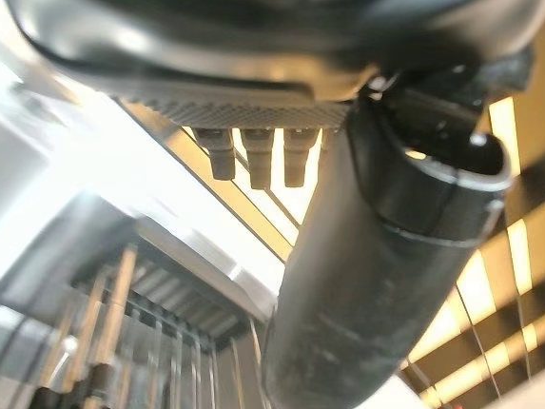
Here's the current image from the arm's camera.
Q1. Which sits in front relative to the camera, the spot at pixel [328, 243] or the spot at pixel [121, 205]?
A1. The spot at pixel [328, 243].

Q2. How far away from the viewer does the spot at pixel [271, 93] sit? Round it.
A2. Roughly 0.06 metres.

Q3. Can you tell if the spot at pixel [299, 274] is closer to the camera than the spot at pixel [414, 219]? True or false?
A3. False.

